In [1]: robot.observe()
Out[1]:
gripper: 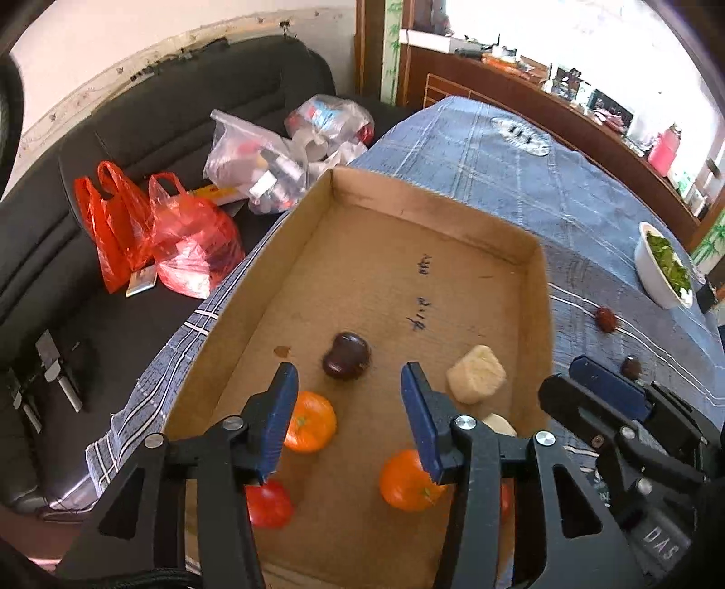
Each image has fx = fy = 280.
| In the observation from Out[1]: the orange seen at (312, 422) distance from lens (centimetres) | 13.3 |
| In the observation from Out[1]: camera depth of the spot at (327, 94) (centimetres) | 90.7 |
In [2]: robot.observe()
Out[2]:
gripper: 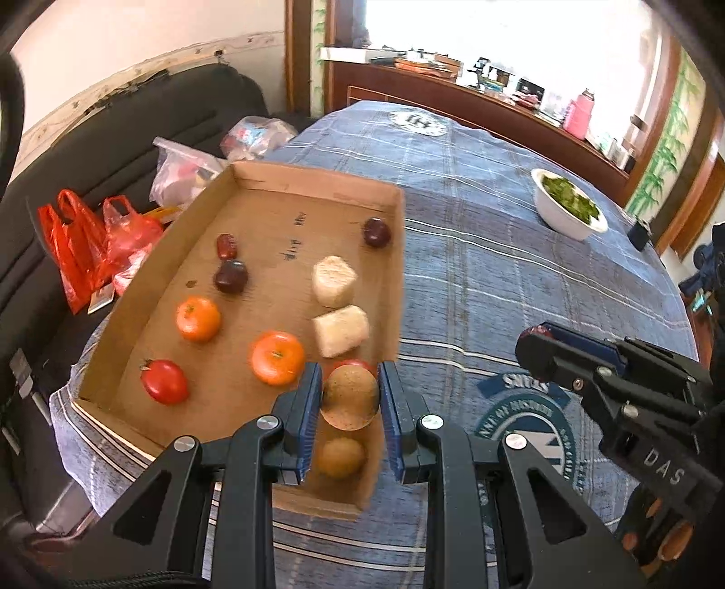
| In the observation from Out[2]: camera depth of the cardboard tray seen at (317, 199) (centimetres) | 30.9 |
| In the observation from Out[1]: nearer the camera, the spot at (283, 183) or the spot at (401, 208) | spot at (401, 208) |
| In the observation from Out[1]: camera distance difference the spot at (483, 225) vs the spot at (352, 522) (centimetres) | 9.7 |
